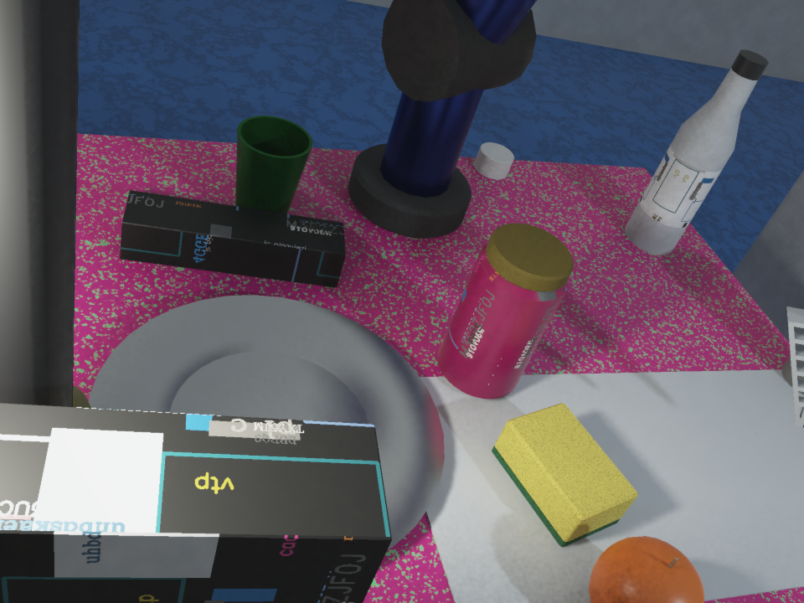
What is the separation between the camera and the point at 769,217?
102.05 inches

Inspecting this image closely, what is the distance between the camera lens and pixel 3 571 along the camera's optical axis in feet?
0.99

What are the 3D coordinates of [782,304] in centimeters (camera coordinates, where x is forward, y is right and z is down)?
(125.6, 57.3, 0.4)

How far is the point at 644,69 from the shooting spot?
3.23 meters

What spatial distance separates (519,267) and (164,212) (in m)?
0.31

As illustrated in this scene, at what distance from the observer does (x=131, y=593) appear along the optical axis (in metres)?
0.33

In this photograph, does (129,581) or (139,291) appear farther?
(139,291)

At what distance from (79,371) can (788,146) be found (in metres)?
3.00

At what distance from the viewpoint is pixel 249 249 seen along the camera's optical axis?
72.0 centimetres

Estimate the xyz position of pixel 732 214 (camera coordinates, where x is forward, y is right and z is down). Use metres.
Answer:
(2.540, 1.005, -0.264)

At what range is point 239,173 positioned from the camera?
2.479 feet

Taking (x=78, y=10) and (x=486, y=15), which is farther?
(x=486, y=15)

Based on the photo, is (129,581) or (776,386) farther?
(776,386)

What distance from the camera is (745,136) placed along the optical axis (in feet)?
9.88

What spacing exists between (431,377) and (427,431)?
0.07 metres

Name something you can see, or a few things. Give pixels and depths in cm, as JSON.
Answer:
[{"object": "cup", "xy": [266, 171], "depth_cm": 73.7}, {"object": "box", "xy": [231, 239], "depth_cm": 71.0}]

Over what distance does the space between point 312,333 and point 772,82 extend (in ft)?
11.11

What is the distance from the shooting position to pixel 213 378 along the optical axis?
2.091 ft
